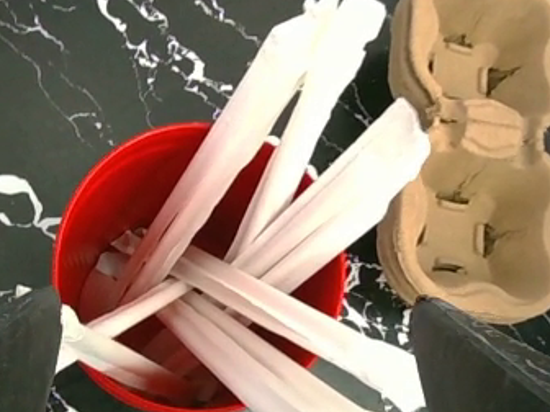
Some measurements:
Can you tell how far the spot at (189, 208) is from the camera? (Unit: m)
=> The camera sees the spot at (189, 208) at a depth of 0.252 m.
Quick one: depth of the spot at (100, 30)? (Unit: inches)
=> The spot at (100, 30) appears at a camera distance of 16.0 in.
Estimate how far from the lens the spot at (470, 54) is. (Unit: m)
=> From the lens, the spot at (470, 54) is about 0.428 m away.
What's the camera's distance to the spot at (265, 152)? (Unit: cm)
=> In camera coordinates, the spot at (265, 152) has a depth of 24.0 cm.
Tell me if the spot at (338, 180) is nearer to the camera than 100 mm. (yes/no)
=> No
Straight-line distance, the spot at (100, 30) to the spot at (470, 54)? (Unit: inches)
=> Measured point to point, the spot at (100, 30) and the spot at (470, 54) are 9.5 in apart.
